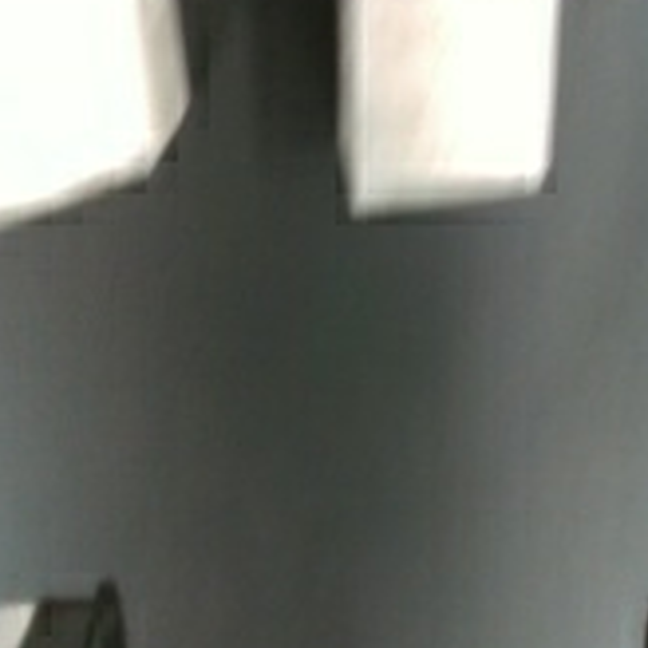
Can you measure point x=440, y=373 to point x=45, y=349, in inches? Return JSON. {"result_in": 3.3}
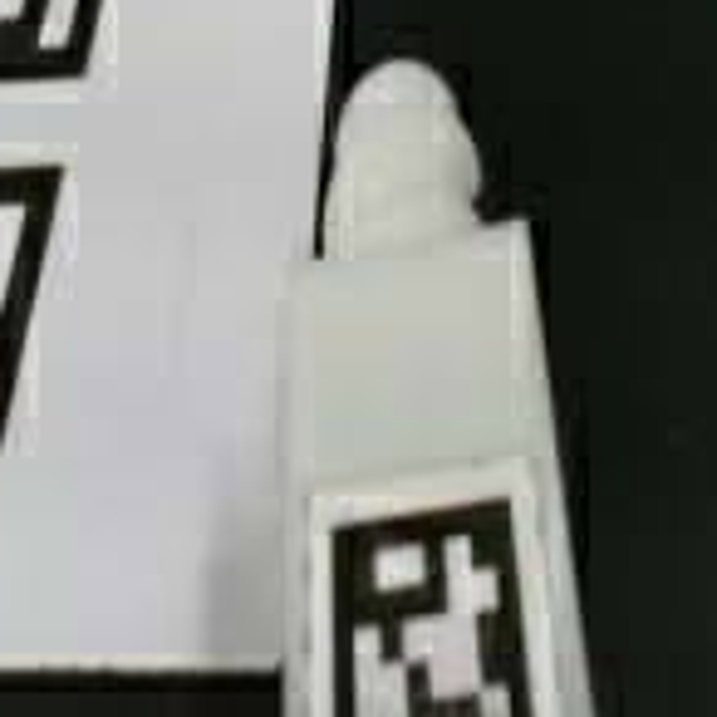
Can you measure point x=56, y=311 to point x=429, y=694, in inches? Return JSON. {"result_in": 3.6}
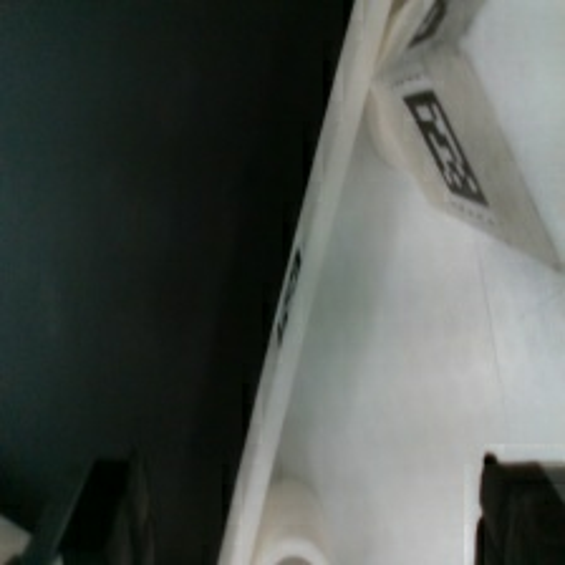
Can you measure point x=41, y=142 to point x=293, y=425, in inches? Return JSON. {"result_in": 4.6}
